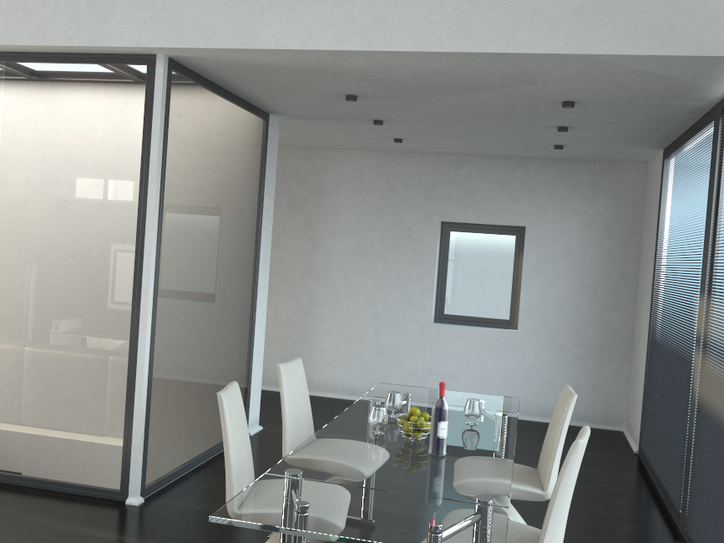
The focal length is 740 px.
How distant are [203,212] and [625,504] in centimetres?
355

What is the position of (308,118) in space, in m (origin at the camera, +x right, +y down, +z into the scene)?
(-0.45, -1.29, 6.24)

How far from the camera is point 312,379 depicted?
8.15 meters

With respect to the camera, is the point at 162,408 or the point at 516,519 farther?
the point at 162,408

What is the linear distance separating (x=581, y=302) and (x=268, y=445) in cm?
352

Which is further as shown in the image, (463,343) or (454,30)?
(463,343)

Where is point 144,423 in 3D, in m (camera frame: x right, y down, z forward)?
(-1.32, 0.93, 4.54)

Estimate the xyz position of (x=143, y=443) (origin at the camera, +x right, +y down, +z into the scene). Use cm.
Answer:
(-133, 104, 453)

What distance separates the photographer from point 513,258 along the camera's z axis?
25.8 ft

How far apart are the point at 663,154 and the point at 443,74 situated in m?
2.98

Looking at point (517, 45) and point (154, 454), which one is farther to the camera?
point (154, 454)

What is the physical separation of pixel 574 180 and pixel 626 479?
3.12m

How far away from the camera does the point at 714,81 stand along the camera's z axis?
407 centimetres

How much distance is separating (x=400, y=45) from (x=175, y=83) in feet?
4.93

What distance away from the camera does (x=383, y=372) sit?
7.98 m

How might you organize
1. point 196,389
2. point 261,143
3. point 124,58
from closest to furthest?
point 124,58 → point 196,389 → point 261,143

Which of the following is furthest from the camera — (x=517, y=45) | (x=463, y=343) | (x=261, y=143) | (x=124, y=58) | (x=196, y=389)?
(x=463, y=343)

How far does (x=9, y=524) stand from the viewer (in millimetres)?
4068

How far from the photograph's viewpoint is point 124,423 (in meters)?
4.52

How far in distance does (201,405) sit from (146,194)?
1.67 meters

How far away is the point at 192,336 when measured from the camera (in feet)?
16.7

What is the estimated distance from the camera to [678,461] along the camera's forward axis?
191 inches

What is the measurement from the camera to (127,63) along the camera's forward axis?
4.48 meters
